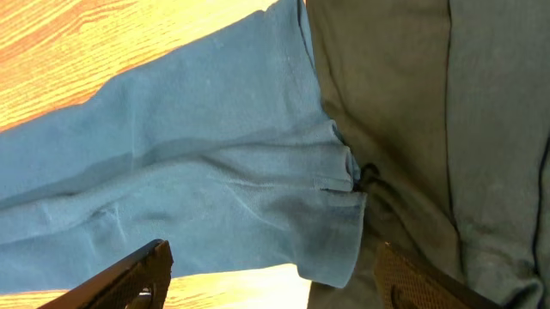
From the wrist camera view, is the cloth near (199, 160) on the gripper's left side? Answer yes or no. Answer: Yes.
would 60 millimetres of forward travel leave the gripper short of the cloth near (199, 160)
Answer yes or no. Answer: Yes.
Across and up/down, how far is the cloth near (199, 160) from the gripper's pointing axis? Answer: Left: 63 millimetres / down: 33 millimetres.
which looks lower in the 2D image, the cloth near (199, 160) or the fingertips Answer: The fingertips.
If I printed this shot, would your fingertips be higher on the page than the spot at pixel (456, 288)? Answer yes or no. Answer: Yes.
